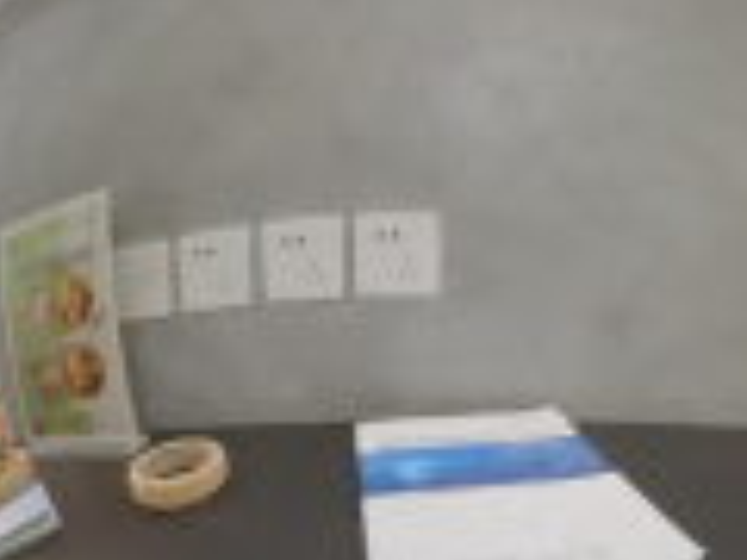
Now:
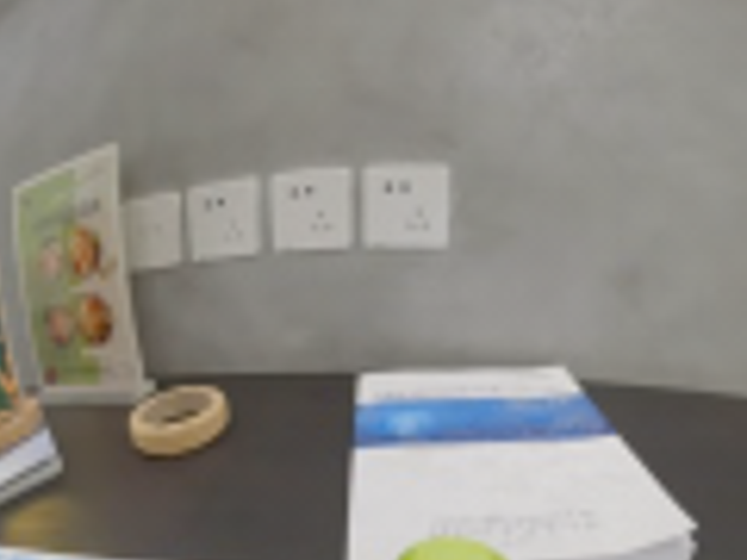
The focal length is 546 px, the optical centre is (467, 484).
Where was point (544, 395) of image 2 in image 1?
[541, 437]
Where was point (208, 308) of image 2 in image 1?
[200, 359]
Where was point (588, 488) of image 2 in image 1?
[596, 524]
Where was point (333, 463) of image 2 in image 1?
[342, 513]
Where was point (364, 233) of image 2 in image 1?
[355, 282]
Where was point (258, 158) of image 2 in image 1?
[247, 207]
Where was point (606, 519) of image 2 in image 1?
[619, 553]
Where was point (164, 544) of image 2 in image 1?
out of view
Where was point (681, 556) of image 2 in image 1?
out of view
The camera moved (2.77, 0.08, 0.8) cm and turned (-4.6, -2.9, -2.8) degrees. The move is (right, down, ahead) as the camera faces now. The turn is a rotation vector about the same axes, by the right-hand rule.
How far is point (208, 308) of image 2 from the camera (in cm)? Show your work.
In image 1: (200, 359)
Lens distortion: too large to triangulate
Estimated depth ≈ 55.4 cm
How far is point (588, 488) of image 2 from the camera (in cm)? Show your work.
In image 1: (596, 524)
Lens distortion: small
Without the rotation = (596, 524) rotated by (4.6, 2.9, 2.8) degrees = (624, 487)
Shift in x = 624 − 588 = 36 px
Pixels from centre = 624 − 467 = 157 px
Depth = (focal length × move right − pixels from centre × move ahead) ÷ shift = (546 × 2.77 − 157 × 0.8) ÷ 36 = (1512.42 − 125.6) ÷ 36 = 1386.82 ÷ 36 = 38.5 cm
